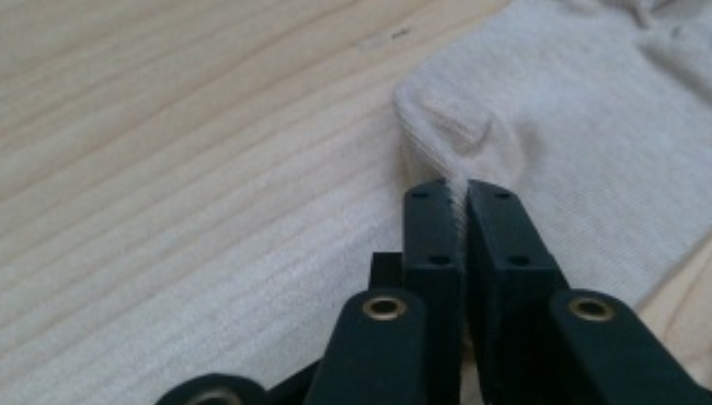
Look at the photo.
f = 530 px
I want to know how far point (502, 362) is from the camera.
The camera is 7.5 centimeters from point (502, 362).
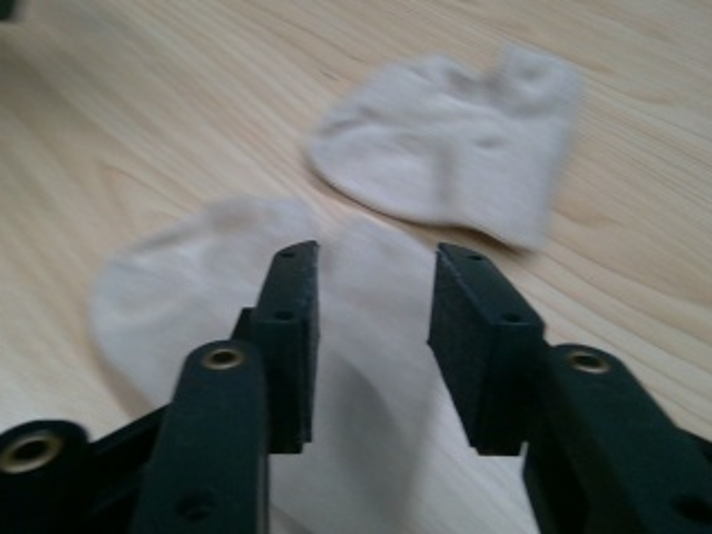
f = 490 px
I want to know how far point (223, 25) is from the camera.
The camera is 24.0 centimeters from point (223, 25).
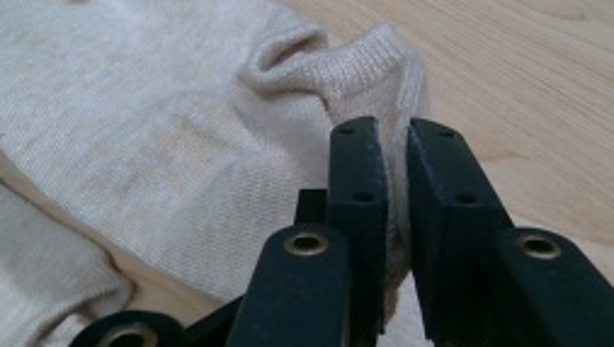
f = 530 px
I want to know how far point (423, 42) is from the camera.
The camera is 21.8 centimeters from point (423, 42).
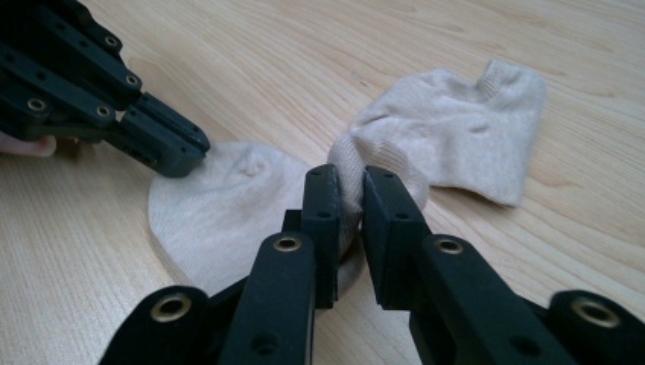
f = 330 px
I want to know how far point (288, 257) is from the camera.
The camera is 6.7 centimeters from point (288, 257).
